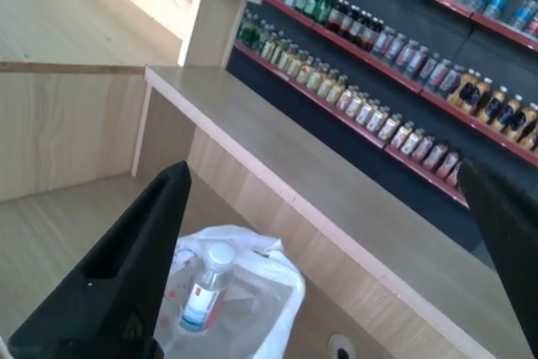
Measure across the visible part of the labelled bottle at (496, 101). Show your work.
Physical size ~ 18.0 cm
Edges: (481, 121), (506, 89)
Size in pixels = sqrt((506 - 481)**2 + (121 - 89)**2) = 41 px
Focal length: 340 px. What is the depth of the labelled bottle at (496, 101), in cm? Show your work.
Depth = focal length * physical size / size in pixels = 340 * 18.0 / 41 = 149.3 cm
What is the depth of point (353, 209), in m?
0.495
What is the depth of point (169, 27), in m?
0.812
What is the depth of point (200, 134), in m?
0.760
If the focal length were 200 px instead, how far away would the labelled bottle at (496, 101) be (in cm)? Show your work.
Depth = focal length * physical size / size in pixels = 200 * 18.0 / 41 = 87.8 cm
